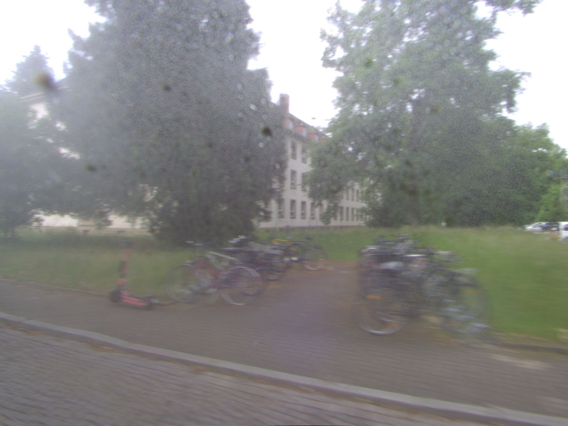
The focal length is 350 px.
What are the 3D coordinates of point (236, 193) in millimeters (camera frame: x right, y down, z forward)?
(-1806, -716, 13710)

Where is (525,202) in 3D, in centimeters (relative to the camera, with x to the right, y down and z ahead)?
(2285, -97, 3150)

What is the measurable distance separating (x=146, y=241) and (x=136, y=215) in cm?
581

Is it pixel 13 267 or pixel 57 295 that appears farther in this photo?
pixel 13 267

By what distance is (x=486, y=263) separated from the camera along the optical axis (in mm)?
7940

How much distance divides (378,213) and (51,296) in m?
31.4

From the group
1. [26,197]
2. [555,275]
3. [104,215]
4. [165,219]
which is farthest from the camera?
[26,197]

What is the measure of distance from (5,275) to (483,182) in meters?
37.7

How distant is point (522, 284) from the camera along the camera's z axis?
485 cm

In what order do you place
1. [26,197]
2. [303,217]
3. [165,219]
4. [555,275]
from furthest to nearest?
[303,217] > [26,197] > [165,219] > [555,275]

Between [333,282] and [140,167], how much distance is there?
703 cm

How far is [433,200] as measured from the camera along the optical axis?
2325 centimetres

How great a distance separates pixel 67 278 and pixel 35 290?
0.65 meters

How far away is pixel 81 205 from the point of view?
591 inches

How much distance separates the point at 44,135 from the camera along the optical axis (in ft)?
58.1

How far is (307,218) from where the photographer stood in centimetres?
4655

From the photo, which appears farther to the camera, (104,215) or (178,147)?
(104,215)

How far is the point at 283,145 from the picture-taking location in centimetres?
1754

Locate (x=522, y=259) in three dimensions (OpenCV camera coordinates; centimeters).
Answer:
(439, 82, 613)

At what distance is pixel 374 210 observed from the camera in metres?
35.3

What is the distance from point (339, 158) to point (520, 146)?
27531mm

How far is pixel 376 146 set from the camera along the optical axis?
92.7 feet

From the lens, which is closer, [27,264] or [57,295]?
[57,295]
